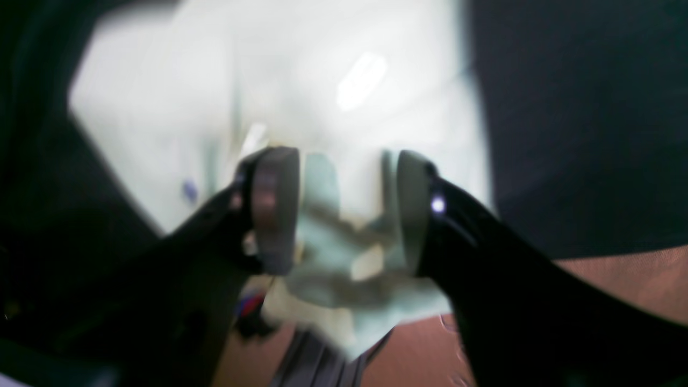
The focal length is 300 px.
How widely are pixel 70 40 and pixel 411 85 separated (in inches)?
9.75

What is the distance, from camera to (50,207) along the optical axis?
281mm

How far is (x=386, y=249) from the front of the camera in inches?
7.32

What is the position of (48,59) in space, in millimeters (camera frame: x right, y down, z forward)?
(-227, -103, 221)

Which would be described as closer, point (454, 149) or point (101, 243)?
point (454, 149)

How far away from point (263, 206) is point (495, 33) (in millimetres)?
147

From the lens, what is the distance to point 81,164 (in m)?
0.250

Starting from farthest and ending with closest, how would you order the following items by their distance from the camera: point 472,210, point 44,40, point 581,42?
1. point 44,40
2. point 581,42
3. point 472,210

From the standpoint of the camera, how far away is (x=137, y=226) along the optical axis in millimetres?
262

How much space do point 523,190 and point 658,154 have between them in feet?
0.213

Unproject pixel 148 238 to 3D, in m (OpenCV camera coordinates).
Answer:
(-0.177, 0.041, 0.265)

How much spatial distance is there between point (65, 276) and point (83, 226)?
0.088 m

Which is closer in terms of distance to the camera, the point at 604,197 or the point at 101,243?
the point at 604,197

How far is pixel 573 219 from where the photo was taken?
173 millimetres

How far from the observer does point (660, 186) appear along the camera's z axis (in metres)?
0.156

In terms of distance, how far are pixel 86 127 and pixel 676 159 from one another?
382 millimetres

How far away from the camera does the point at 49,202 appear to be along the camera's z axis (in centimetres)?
27.8

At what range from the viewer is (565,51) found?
0.145 meters

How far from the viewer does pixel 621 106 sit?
148 millimetres

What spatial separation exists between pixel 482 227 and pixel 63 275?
426 millimetres

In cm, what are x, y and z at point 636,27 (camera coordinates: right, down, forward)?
(13.7, -7.8, 13.5)

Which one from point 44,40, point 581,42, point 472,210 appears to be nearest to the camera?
point 472,210

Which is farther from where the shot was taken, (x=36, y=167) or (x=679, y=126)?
(x=36, y=167)
